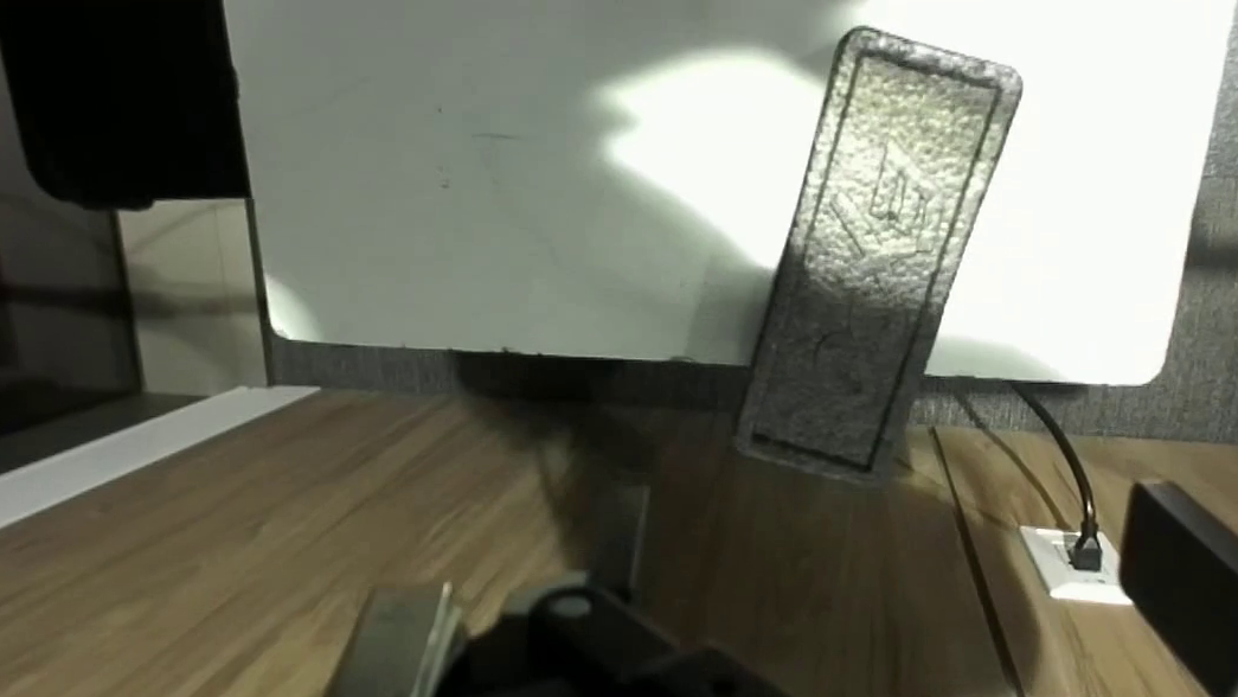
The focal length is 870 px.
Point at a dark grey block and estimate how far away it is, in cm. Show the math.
Position in the image: (918, 108)
Endpoints: (817, 472), (935, 48)
Apparent size = √((935 - 817)² + (472 - 48)²) = 440 px
Physical size ≈ 13.2 cm
Distance = focal length · physical size / apparent size = 870 · 13.2 / 440 = 26.1 cm
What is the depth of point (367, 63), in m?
0.276
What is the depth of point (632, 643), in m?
0.104
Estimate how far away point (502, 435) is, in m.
1.140
